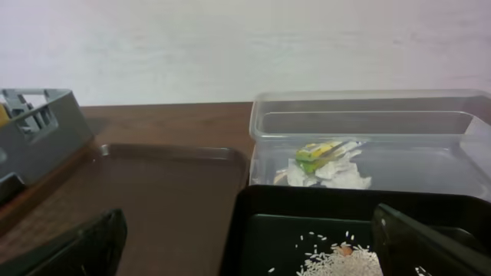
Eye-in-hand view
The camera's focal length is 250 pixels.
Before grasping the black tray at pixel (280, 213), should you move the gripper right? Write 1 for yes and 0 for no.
1
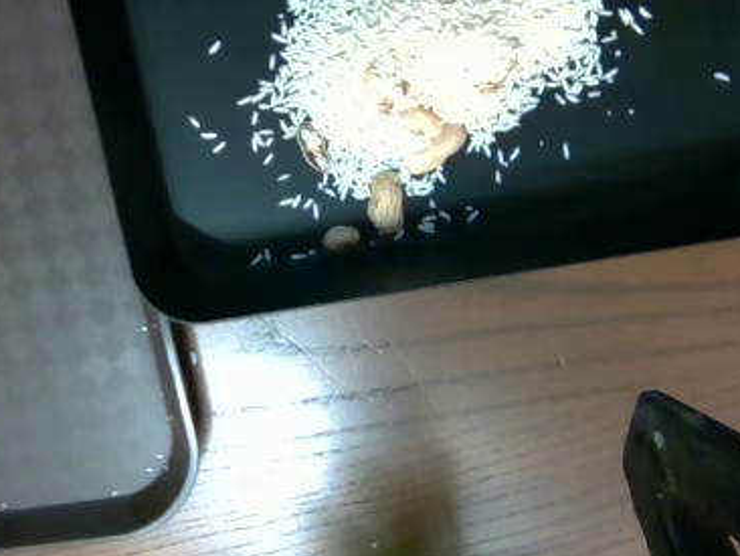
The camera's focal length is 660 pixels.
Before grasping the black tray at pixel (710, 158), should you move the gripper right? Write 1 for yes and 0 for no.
1
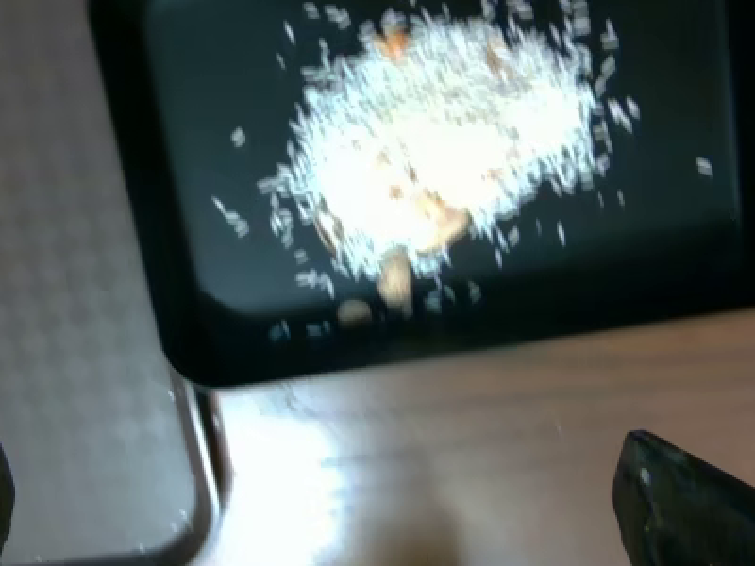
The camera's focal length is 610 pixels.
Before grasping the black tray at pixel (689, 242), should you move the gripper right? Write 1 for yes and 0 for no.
1
